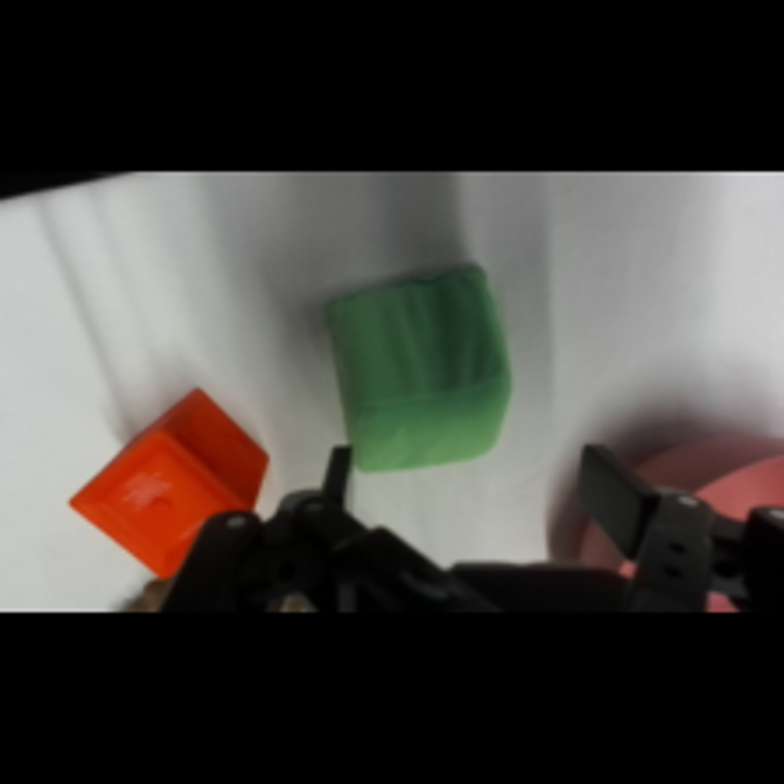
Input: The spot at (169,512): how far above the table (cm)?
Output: 5.0
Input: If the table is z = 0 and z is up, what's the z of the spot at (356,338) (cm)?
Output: 2.8
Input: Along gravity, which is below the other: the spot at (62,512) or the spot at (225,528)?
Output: spot at (62,512)
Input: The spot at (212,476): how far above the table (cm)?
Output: 4.8
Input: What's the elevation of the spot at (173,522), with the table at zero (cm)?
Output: 5.0
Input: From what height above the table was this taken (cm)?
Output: 21.8
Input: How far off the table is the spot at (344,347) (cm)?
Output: 2.8
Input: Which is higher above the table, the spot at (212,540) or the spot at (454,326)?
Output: spot at (212,540)
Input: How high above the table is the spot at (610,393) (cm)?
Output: 0.0
